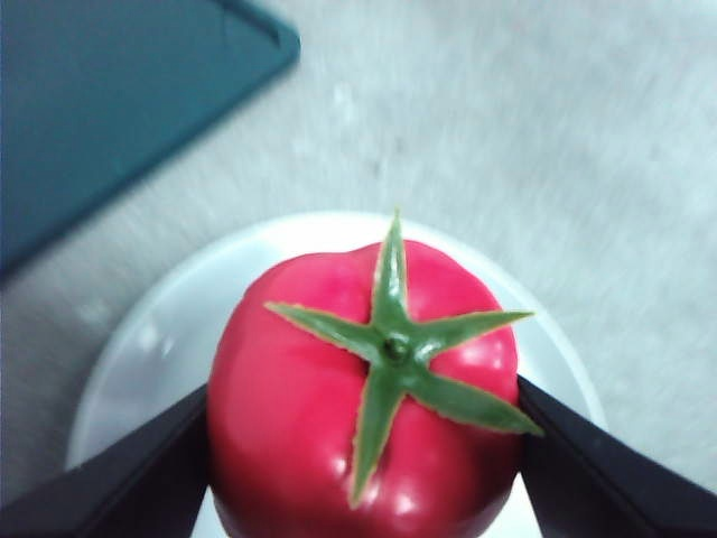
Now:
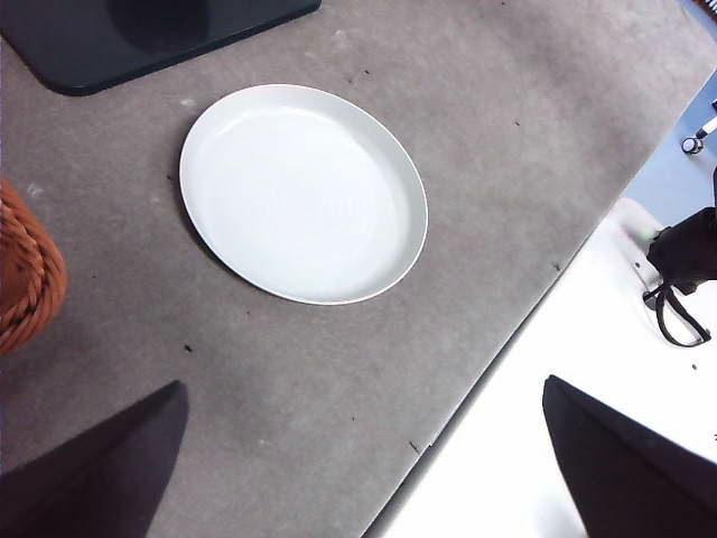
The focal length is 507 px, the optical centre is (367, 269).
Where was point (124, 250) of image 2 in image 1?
out of view
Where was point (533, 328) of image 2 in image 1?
out of view
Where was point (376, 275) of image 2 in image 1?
out of view
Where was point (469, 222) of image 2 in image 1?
[654, 376]
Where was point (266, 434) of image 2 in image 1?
out of view
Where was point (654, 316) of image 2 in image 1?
out of view
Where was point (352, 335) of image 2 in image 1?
out of view
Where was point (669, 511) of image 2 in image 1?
on the gripper
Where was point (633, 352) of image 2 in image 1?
out of view
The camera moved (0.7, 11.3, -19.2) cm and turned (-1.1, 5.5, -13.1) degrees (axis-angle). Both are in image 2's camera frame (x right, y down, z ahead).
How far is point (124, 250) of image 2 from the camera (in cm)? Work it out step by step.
Match in image 1: out of view, so can't triangulate
Depth by eye ~ 32.2 cm
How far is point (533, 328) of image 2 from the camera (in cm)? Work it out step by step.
Match in image 1: out of view, so can't triangulate
Depth by eye ~ 42.2 cm
